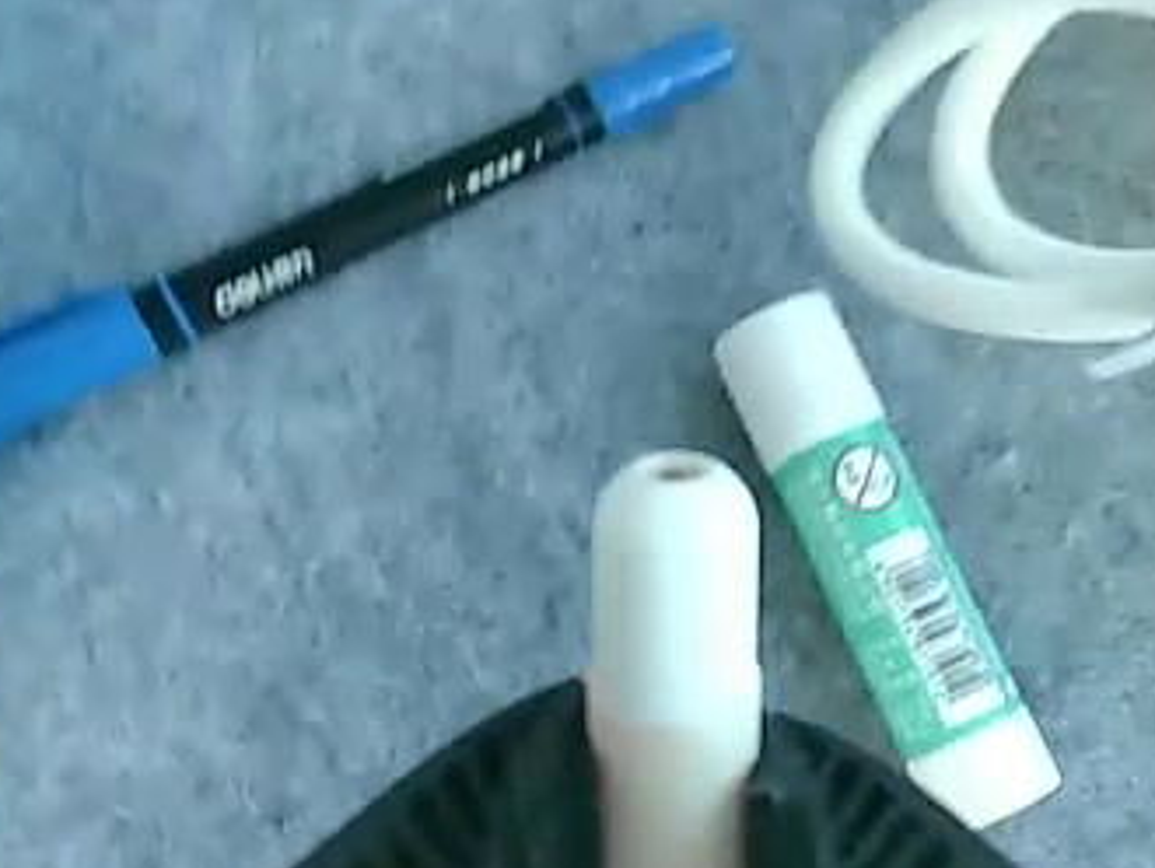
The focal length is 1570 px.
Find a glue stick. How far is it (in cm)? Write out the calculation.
Location: (806, 397)
Edge pixels: (762, 314), (1003, 815)
Size in the image = √((1003 − 762)² + (815 − 314)²) = 556 px
Real size ≈ 8.0 cm
Depth = focal length × real size ÷ size in the image = 1570 × 8.0 ÷ 556 = 22.6 cm
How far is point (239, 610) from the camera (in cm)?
22.6
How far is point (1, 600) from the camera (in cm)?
22.1
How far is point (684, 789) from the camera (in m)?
0.113
